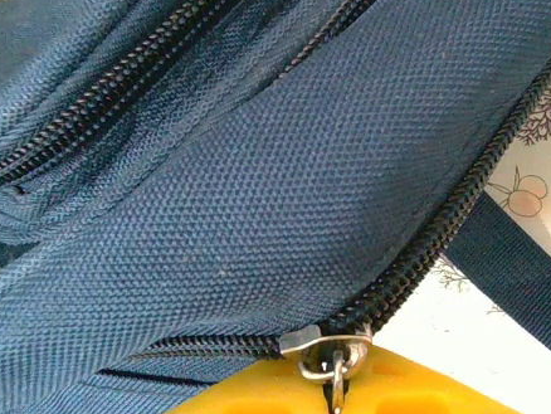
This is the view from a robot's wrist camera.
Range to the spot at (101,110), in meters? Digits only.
0.090
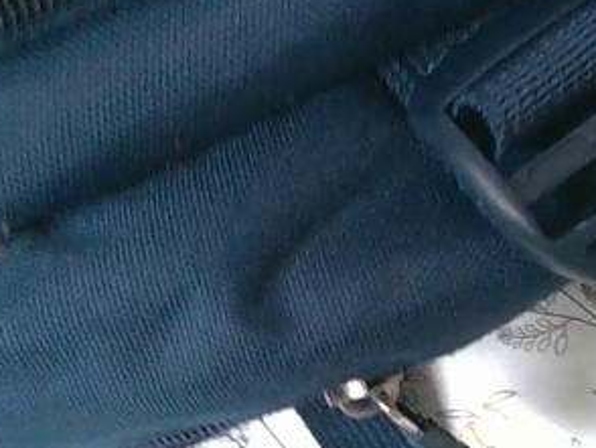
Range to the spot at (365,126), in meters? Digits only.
0.108
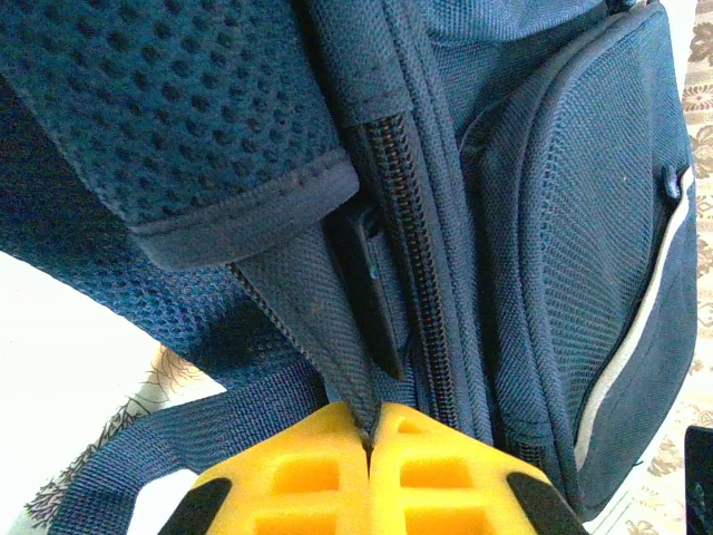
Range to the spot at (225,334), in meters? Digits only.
0.120
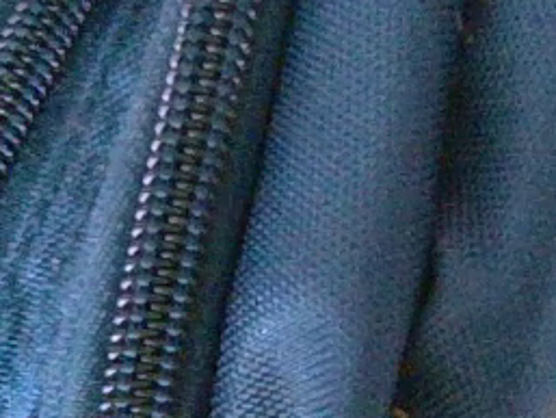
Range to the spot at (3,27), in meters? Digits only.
0.105
